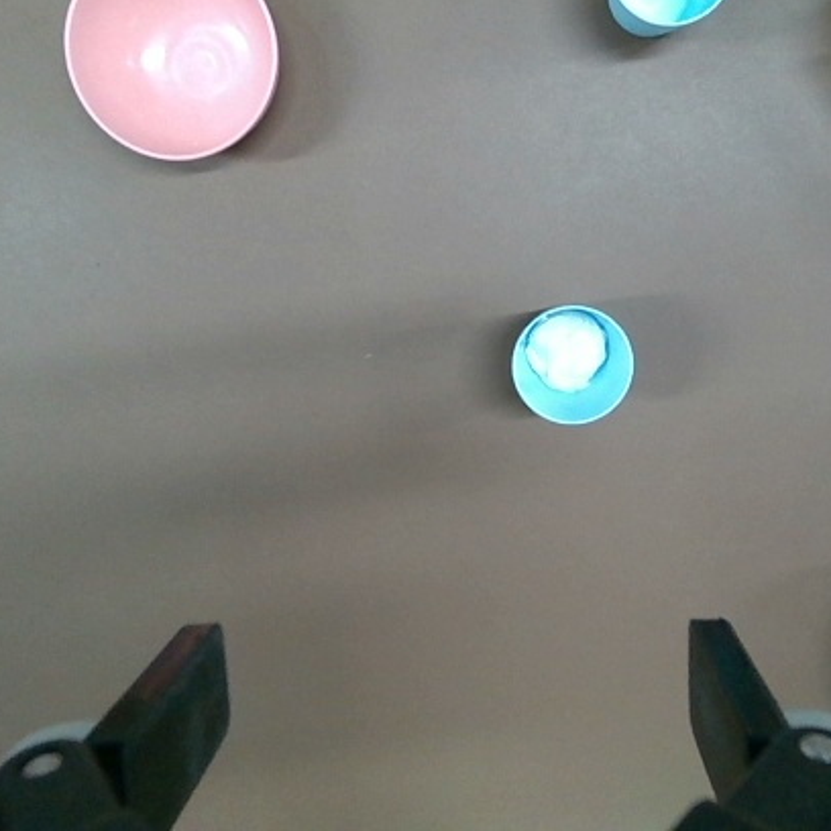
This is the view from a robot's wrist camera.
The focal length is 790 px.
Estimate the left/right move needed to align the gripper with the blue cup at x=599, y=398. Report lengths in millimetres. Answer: 76 to the right
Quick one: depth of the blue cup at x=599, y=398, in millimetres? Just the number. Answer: 558
